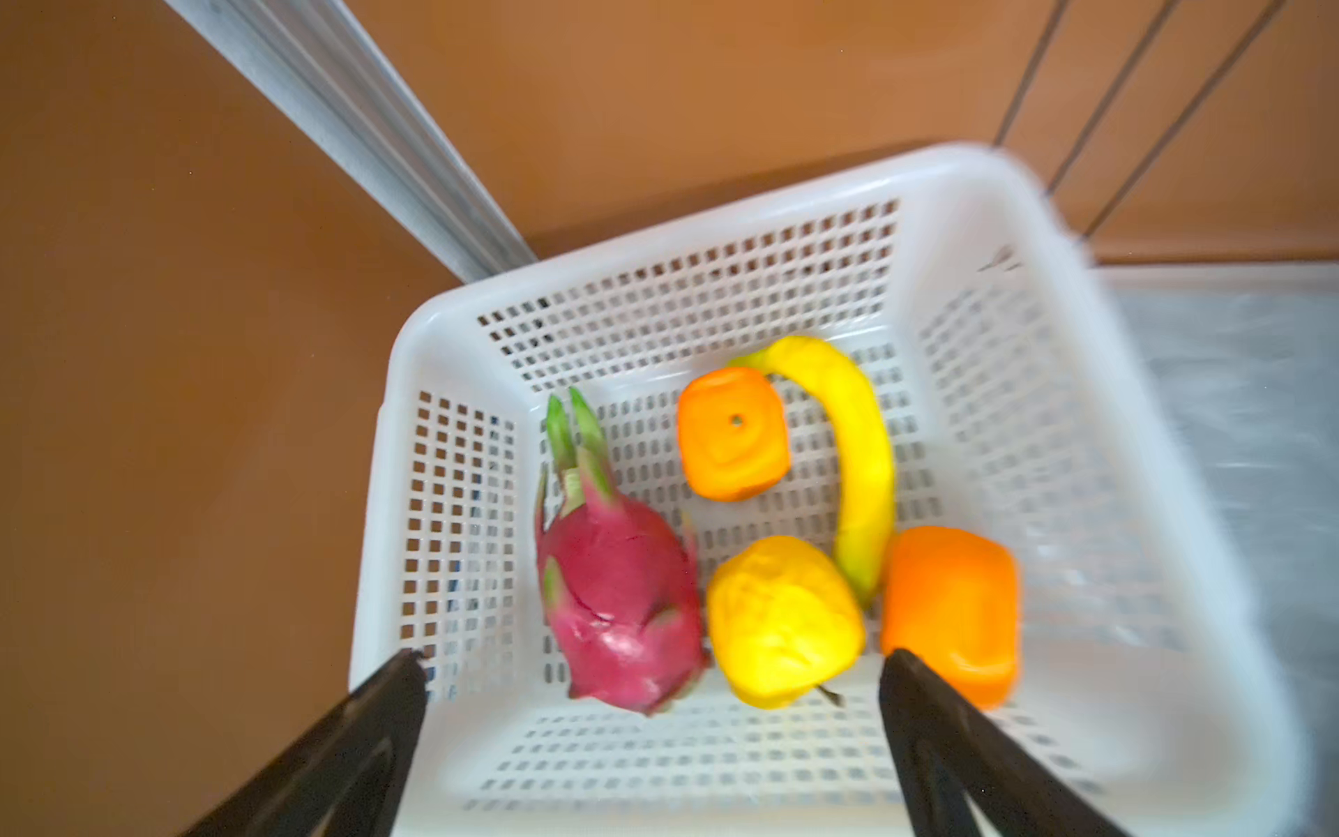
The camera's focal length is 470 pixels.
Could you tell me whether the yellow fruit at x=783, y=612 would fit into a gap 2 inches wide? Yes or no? no
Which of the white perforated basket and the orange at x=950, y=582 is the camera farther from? the white perforated basket
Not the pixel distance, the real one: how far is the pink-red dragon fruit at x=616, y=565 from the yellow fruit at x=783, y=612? about 3.1 inches
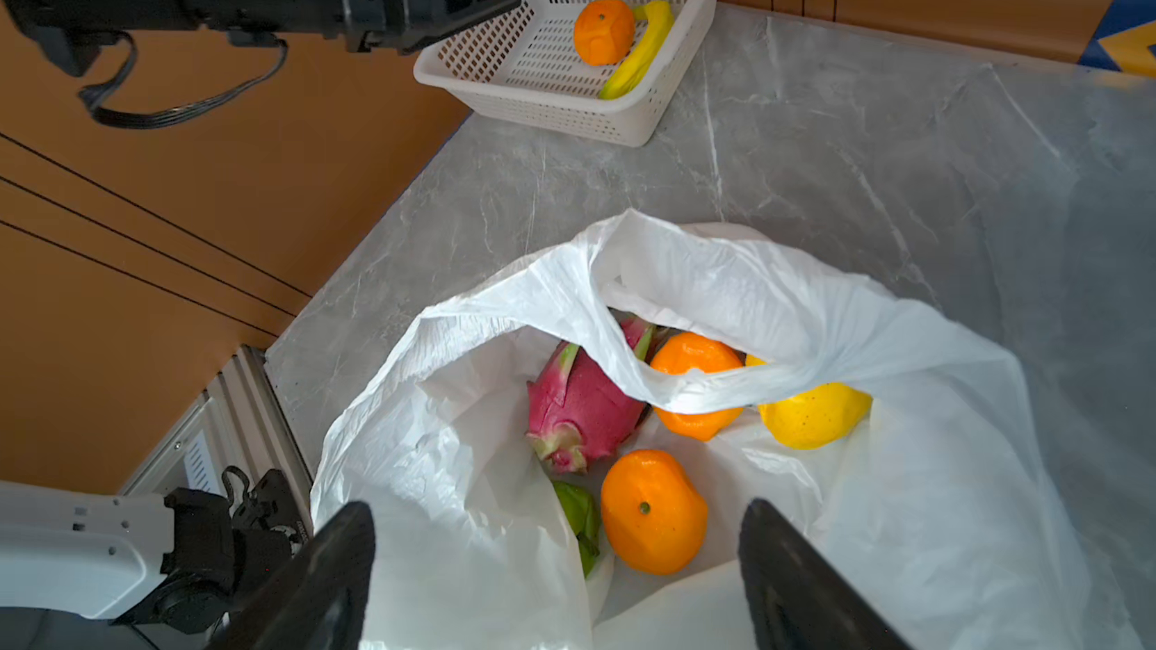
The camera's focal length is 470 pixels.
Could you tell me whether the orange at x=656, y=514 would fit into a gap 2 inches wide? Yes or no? no
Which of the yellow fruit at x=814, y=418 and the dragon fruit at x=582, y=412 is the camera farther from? the dragon fruit
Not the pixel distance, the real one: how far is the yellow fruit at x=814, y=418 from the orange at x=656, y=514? about 4.7 inches
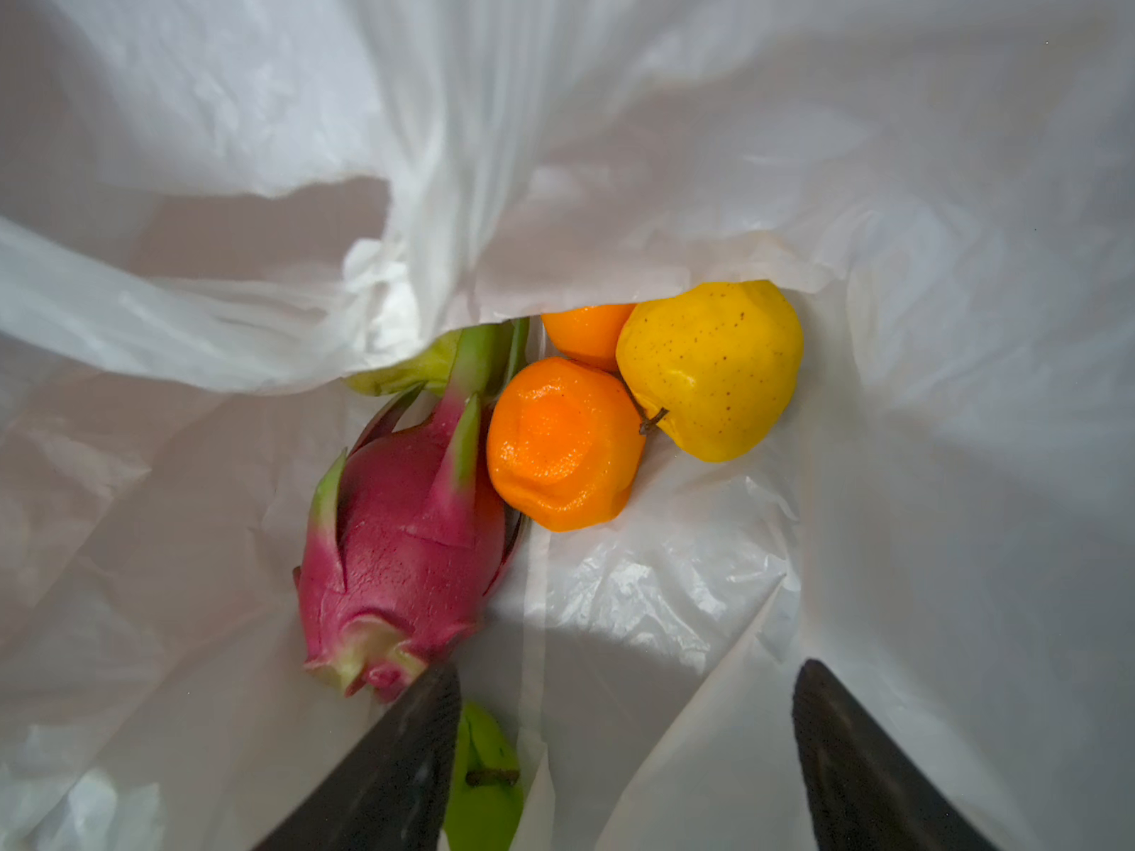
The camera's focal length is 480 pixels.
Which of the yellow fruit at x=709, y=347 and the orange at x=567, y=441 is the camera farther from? the orange
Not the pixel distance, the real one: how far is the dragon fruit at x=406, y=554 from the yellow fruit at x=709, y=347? about 5.4 inches
